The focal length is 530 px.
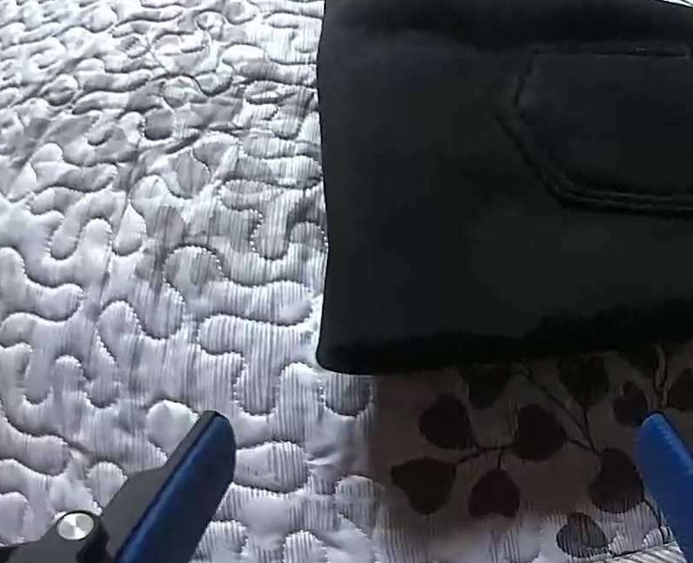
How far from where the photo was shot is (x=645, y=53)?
219 millimetres

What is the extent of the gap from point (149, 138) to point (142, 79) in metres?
0.044

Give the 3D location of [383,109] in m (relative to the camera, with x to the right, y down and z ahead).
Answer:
(0.014, -0.071, 0.212)

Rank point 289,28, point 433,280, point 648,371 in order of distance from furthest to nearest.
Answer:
1. point 289,28
2. point 648,371
3. point 433,280

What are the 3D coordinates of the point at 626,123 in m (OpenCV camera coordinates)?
(0.125, -0.072, 0.208)

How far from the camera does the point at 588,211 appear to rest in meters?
0.198

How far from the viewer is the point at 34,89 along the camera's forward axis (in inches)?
10.71

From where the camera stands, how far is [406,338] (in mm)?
171

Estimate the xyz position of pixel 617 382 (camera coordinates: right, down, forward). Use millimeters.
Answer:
(118, 46, 210)

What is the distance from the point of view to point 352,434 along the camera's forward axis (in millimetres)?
200

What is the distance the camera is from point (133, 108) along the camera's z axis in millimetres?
262

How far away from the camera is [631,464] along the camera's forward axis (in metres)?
0.197

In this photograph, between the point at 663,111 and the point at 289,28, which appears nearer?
the point at 663,111

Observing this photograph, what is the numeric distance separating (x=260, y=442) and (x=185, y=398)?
1.37 inches

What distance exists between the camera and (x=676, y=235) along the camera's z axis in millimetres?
191

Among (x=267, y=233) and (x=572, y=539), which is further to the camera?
(x=267, y=233)

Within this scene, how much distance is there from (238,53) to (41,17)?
0.180m

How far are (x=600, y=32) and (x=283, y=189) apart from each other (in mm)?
177

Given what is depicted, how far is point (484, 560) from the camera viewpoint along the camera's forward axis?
0.602 ft

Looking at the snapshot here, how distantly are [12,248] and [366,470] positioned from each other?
19.6 centimetres

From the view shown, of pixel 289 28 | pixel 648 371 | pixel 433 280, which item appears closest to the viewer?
pixel 433 280

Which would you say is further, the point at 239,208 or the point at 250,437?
the point at 239,208

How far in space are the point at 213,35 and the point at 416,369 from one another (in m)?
0.231
